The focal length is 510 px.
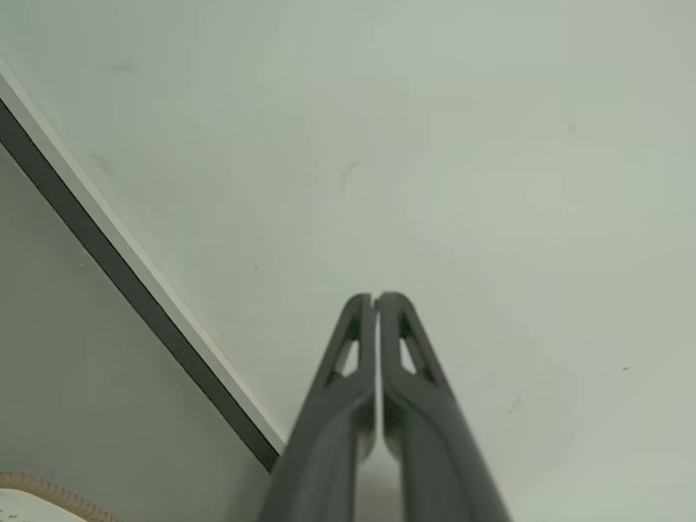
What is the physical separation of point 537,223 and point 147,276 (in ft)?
1.649

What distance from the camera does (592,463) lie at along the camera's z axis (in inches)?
29.98

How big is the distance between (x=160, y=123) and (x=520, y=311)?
1.614ft

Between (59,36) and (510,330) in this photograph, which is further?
(510,330)

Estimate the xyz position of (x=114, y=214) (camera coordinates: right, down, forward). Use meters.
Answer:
(-0.298, -0.058, 0.648)

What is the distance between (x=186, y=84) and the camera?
1.810 ft

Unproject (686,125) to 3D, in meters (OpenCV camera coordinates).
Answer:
(0.349, -0.140, 0.504)

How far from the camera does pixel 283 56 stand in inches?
20.61

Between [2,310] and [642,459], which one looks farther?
[642,459]

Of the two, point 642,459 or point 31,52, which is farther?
point 642,459

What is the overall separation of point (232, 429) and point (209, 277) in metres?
0.290

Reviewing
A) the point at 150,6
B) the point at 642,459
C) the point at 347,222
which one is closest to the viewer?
the point at 150,6

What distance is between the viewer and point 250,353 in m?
0.743

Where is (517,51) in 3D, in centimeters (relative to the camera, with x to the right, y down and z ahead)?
(16.6, -20.6, 49.1)

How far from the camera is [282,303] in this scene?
687mm

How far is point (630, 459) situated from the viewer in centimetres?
74.8

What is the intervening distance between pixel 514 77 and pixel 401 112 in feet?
0.389

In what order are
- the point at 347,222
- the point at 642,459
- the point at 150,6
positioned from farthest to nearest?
the point at 642,459
the point at 347,222
the point at 150,6

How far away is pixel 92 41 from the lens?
0.542 meters

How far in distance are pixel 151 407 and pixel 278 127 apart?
0.417 m

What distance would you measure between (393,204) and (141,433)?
0.442 m

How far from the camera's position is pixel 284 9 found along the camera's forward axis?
501mm

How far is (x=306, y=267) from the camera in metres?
0.652
